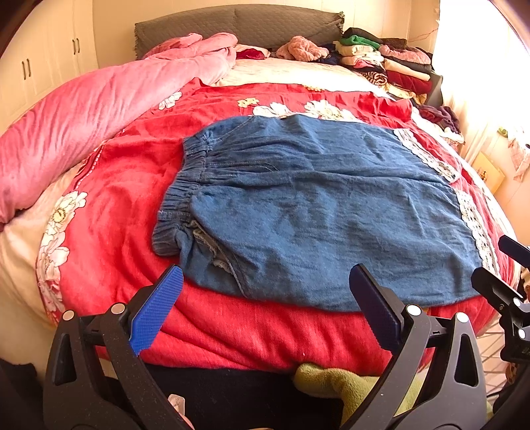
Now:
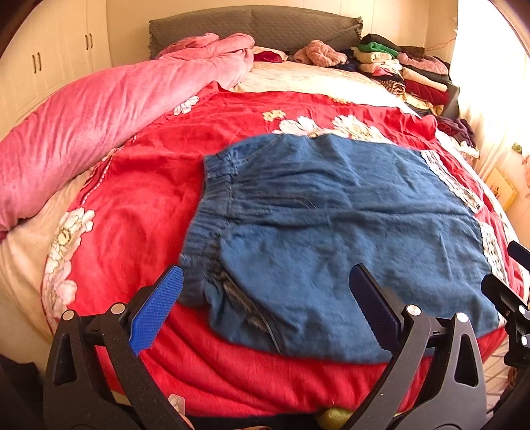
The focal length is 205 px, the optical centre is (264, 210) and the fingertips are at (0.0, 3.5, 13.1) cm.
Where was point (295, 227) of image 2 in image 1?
[260, 186]
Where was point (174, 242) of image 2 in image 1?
[154, 205]
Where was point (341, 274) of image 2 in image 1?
[302, 224]
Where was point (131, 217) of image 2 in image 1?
[119, 191]
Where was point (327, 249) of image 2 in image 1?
[289, 203]
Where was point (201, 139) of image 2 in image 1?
[182, 126]
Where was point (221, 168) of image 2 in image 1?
[197, 146]
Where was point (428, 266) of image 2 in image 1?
[396, 222]
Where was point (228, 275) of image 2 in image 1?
[197, 222]
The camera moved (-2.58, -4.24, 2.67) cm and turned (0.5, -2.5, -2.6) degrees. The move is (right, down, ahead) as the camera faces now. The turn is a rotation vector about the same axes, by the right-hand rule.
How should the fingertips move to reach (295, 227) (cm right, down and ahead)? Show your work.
Match in image 1: (260, 186)
Lens distortion: small
Corrected for the turn = (260, 186) rotated by (-0.5, 2.5, 2.6) degrees = (270, 188)
Shift in y = 188 − 227 = -39 px
Pixels from centre = 188 − 210 = -22 px
Depth = (focal length × move down − pixels from centre × move ahead) ÷ shift = (205 × (-4.24) − (-22) × 2.67) ÷ (-39) = (-869.2 − (-58.74)) ÷ (-39) = -810.46 ÷ (-39) = 20.8 cm
Right of the camera = (x − centre x) × depth ÷ focal length = (295 − 264) × 20.8 ÷ 205 = 3.1 cm
Down from the camera = (y − centre y) × depth ÷ focal length = (227 − 210) × 20.8 ÷ 205 = 1.7 cm
From the fingertips = (right, down, depth) − fingertips = (3.1, 1.7, 20.8) − (0.0, 3.5, 13.1) = (3.1, -1.8, 7.7) cm
Would closing now pinch that exact spot? no
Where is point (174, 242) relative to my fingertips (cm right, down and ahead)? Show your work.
Match in image 1: (154, 205)
Lens distortion: too large to triangulate
Depth by eye ≈ 19.5 cm
Right of the camera ≈ -9.4 cm
Down from the camera ≈ 3.3 cm
From the fingertips = (right, down, depth) − fingertips = (-9.4, 3.3, 19.5) − (0.0, 3.5, 13.1) = (-9.4, -0.2, 6.4) cm
Would closing now pinch that exact spot? no
